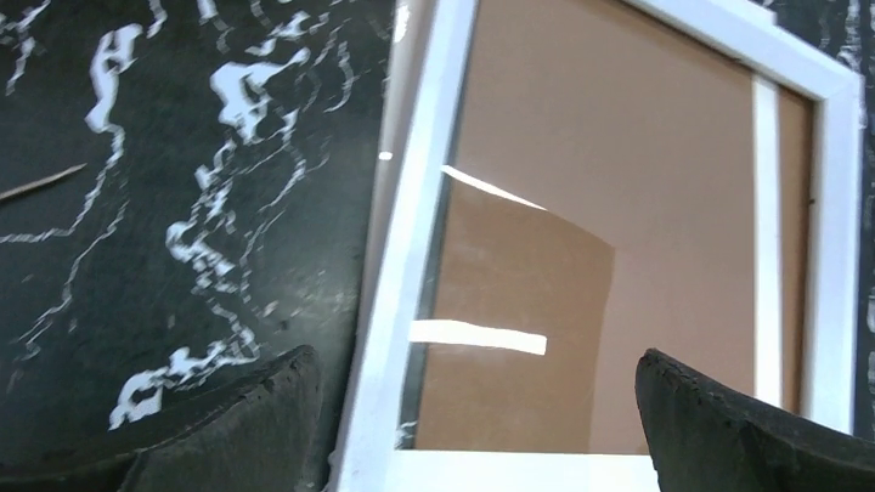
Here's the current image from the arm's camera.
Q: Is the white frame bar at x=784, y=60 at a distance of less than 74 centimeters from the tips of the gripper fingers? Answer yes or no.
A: Yes.
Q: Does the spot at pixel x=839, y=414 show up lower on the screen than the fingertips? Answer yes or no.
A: Yes.
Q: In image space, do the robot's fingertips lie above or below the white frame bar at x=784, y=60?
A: Below.
